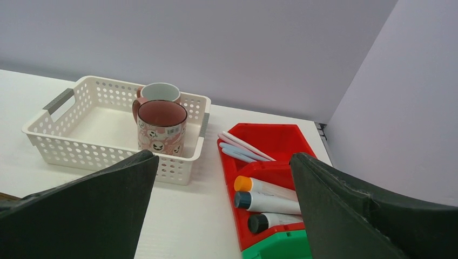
Measured against the claw, the red bin at x=281, y=135 lies right.
Given the maroon mug at x=161, y=129 and the white basket at x=53, y=140, the closer one to the gripper is the maroon mug.
The red bin at x=281, y=135 lies ahead of the gripper tips, along the gripper axis, by 24.7 cm.
